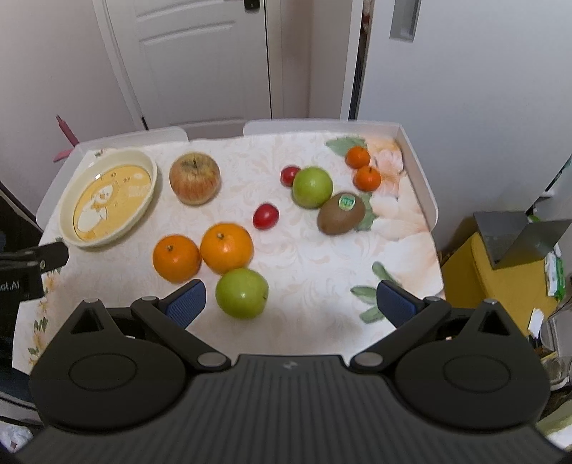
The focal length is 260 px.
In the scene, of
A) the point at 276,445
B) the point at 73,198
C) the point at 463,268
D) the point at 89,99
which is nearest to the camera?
the point at 276,445

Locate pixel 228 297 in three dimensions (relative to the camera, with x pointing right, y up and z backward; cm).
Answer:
(-5.9, -7.7, -25.1)

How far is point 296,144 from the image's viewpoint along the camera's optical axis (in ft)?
1.419

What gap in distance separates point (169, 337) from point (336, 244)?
0.915 ft

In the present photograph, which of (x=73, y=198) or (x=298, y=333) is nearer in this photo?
(x=298, y=333)

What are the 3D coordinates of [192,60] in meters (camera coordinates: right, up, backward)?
(-0.469, 0.772, -1.069)

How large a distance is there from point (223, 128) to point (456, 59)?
130.4 centimetres

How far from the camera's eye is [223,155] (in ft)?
1.398

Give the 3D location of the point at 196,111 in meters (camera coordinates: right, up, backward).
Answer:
(-0.508, 0.597, -1.327)

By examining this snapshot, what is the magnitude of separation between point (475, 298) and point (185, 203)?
0.867 meters

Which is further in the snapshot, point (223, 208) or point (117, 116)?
point (117, 116)

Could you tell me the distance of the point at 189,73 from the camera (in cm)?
112.6

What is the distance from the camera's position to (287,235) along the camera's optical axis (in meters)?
0.339

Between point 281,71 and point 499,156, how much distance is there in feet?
3.343

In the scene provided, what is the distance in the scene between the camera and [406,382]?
4.6 cm

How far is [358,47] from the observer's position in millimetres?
373

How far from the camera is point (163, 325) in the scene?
70 millimetres

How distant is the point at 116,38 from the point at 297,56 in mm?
925

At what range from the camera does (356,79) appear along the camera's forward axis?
1.403ft

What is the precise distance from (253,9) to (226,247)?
1.103 m

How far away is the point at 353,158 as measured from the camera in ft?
1.300

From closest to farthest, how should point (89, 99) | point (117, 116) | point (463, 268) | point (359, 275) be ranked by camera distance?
1. point (359, 275)
2. point (463, 268)
3. point (89, 99)
4. point (117, 116)

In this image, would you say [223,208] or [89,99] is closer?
[223,208]
